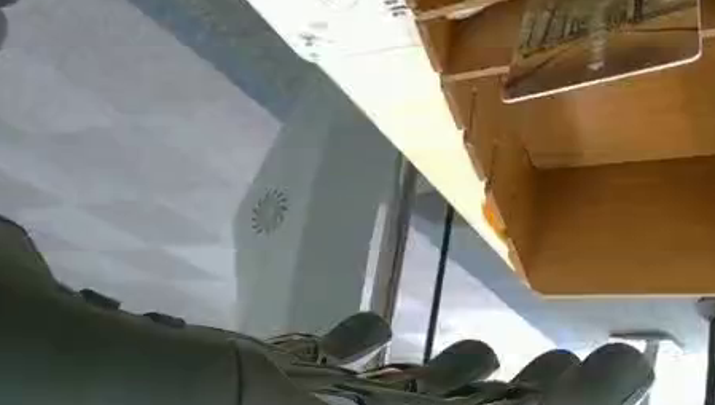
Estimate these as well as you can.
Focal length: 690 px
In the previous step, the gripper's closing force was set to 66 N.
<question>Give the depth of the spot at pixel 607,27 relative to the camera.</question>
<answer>Approximately 199mm</answer>
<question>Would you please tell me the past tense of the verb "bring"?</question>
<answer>Brought</answer>
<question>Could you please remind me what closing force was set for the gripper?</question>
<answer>66 N</answer>
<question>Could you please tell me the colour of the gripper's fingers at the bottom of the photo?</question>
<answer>Dark grey</answer>
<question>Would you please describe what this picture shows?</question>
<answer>A tilted view shows a dark robotic hand along the bottom, a brown open compartment with a clear panel at the upper right, and a grey surface with a round sunburst pattern near the middle.</answer>
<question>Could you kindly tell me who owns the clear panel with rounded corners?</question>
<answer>The photo can't show who owns the clear panel.</answer>
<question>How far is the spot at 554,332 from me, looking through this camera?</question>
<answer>Approximately 3703mm</answer>
